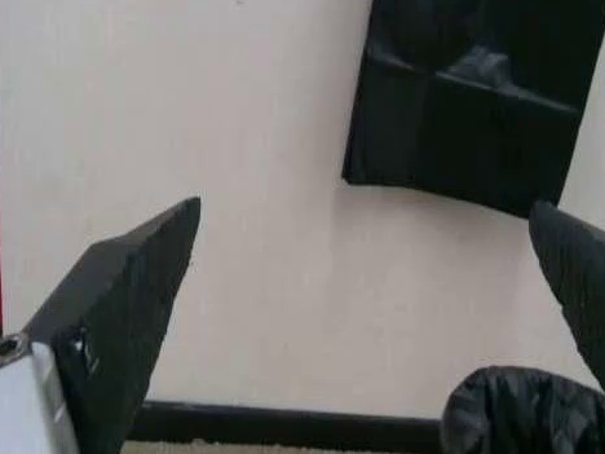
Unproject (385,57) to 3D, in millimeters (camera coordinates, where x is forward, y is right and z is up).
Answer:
(488, 100, 151)

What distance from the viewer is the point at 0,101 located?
0.513 m

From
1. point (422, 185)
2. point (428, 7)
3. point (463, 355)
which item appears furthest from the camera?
point (463, 355)

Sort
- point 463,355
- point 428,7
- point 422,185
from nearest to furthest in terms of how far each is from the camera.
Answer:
point 428,7 < point 422,185 < point 463,355

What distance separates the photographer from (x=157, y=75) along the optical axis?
0.521 meters

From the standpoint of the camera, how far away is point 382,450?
27.77 inches

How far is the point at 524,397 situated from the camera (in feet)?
1.342

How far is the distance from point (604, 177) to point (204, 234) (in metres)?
0.606

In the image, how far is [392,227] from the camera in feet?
1.988

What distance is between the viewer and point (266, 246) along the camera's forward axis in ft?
1.952

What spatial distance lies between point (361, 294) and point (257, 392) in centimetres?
19.7

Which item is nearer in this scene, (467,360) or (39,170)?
(39,170)

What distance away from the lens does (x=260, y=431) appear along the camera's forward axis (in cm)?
67.4

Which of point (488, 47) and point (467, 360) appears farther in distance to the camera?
point (467, 360)

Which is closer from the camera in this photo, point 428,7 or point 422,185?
point 428,7

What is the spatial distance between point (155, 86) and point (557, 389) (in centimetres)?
52.3

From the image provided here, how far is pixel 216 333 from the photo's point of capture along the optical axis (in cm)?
62.3

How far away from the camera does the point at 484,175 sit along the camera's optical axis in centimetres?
55.5

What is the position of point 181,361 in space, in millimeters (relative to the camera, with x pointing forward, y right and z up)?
(631, -175, -147)

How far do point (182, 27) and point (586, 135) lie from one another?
0.580 m

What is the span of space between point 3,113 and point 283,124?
1.094ft

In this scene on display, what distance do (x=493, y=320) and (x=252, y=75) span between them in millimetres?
474

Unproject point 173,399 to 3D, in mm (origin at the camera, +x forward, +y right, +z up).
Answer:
(647, -191, -193)
